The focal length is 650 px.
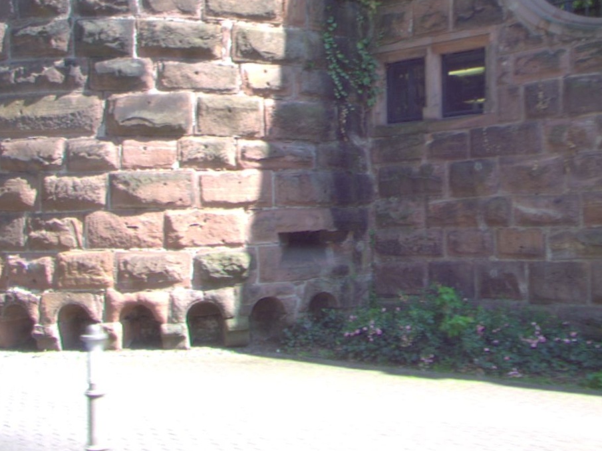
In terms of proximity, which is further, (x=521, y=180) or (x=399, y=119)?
(x=399, y=119)

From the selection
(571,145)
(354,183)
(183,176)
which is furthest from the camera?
(354,183)

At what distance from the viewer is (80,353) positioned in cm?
788

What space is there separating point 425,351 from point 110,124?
4279 mm

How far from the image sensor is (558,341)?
6.72m

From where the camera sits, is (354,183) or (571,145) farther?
(354,183)

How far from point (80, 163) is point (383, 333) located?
3843 millimetres

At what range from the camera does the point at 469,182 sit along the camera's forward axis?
763cm

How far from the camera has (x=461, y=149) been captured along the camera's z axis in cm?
778

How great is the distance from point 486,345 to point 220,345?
127 inches

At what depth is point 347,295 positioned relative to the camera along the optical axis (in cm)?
845

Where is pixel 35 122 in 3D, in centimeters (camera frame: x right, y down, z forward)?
(-291, -110, 810)

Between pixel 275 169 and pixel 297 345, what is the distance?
207 cm

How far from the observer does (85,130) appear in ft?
26.0

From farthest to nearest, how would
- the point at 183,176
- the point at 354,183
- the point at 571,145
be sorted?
the point at 354,183
the point at 183,176
the point at 571,145

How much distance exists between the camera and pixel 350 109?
8480 mm

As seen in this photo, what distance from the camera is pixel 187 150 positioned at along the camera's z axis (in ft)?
25.7

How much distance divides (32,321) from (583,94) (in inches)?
276

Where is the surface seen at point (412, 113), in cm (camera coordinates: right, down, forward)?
(146, -141, 853)

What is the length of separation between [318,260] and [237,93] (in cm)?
218

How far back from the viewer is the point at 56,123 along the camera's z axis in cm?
802

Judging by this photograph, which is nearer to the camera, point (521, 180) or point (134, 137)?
point (521, 180)

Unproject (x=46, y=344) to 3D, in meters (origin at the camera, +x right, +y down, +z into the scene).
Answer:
(-2.85, 1.32, 8.14)
